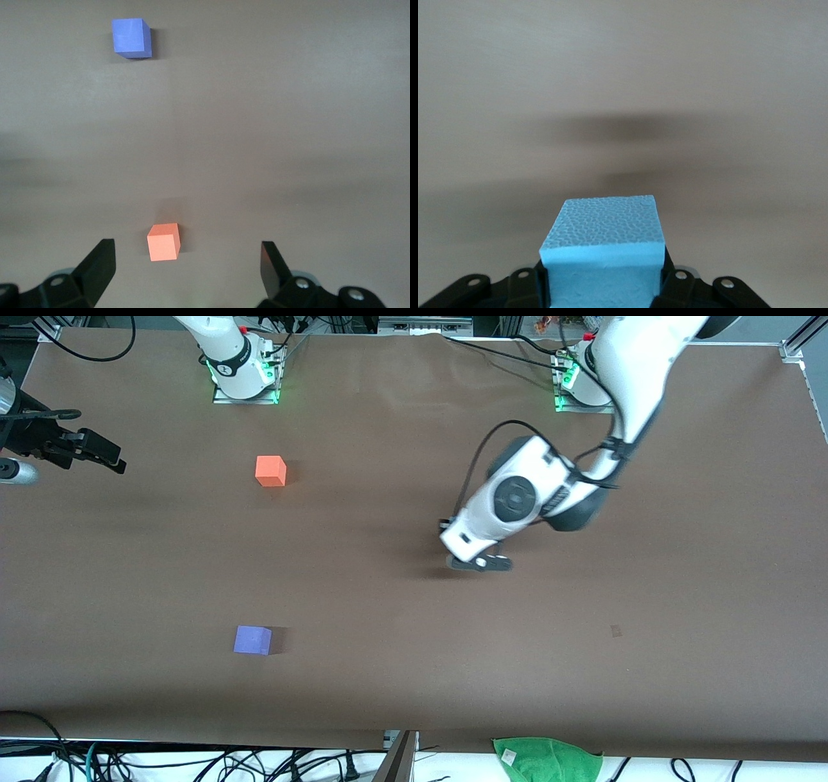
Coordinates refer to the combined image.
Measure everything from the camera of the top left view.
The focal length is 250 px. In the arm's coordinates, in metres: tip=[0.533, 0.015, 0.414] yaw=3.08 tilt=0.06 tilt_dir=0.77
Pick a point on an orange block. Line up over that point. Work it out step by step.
Orange block: at (163, 241)
Going straight down, the gripper lands at: (207, 151)
Error right in the picture ~ -0.099 m
Error up in the picture ~ -0.196 m
Picture right, in the arm's axes = (cos(yaw), sin(yaw)) = (cos(3.08), sin(3.08)) = (-0.998, 0.062)
Picture up, in the arm's axes = (-sin(yaw), cos(yaw)) = (-0.062, -0.998)
Move = error right * picture right + error up * picture up = -0.099 * (-0.998, 0.062) + (-0.196) * (-0.062, -0.998) = (0.111, 0.189) m
New position = tip + move = (0.533, 0.015) + (0.111, 0.189) = (0.644, 0.204) m
Distance to move = sqrt(0.111**2 + 0.189**2) = 0.219 m
Lined up before moving (within 0.02 m)? 0.219 >= 0.02, so no
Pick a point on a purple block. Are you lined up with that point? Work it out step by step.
Purple block: at (132, 38)
Going straight down, the gripper lands at: (207, 151)
Error right in the picture ~ -0.143 m
Error up in the picture ~ 0.232 m
Picture right, in the arm's axes = (cos(yaw), sin(yaw)) = (cos(3.08), sin(3.08)) = (-0.998, 0.062)
Picture up, in the arm's axes = (-sin(yaw), cos(yaw)) = (-0.062, -0.998)
Move = error right * picture right + error up * picture up = -0.143 * (-0.998, 0.062) + 0.232 * (-0.062, -0.998) = (0.128, -0.240) m
New position = tip + move = (0.533, 0.015) + (0.128, -0.240) = (0.661, -0.225) m
Distance to move = sqrt(0.128**2 + (-0.240)**2) = 0.272 m
Lined up (within 0.02 m)? 0.272 >= 0.02, so no
